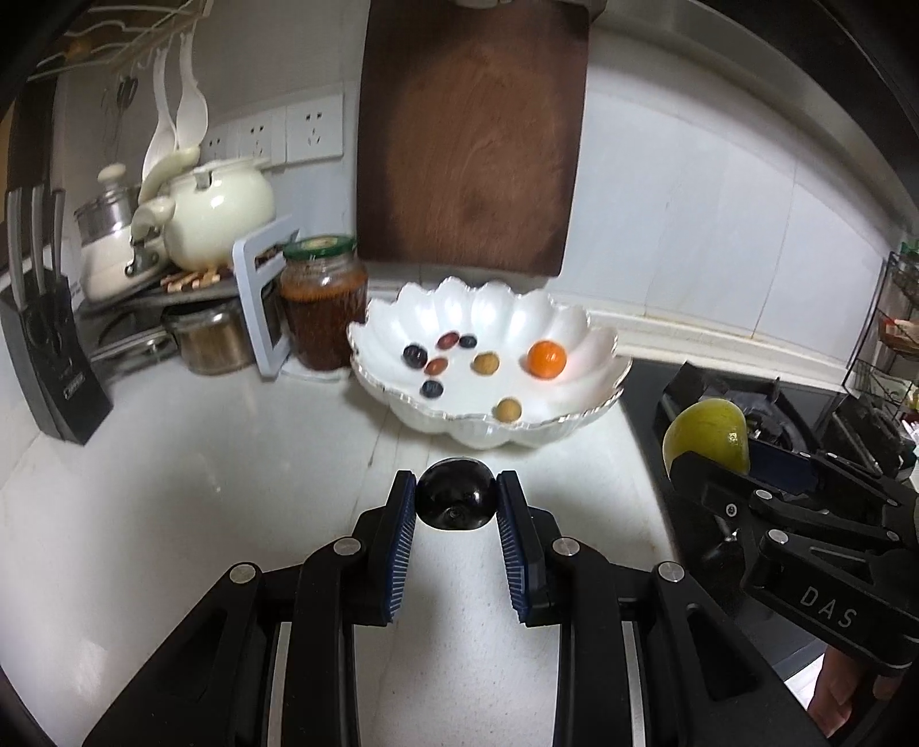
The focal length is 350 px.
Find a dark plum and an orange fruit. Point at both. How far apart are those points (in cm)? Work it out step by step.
Dark plum: pixel (455, 493), depth ≈ 11.2 cm
Orange fruit: pixel (547, 359), depth ≈ 38.0 cm
Gap across the image ≈ 12.2 cm
Depth gap = 38.0 − 11.2 = 26.8 cm
Total distance = √(gap across the image² + depth gap²) = √(12.2² + 26.8²) = 29.4 cm
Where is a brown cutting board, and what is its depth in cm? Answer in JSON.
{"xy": [471, 133], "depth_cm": 33.2}
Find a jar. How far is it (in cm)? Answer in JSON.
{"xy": [323, 302], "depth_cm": 33.9}
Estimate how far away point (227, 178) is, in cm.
28.2
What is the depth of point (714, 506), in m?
0.102
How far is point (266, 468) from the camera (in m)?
0.280
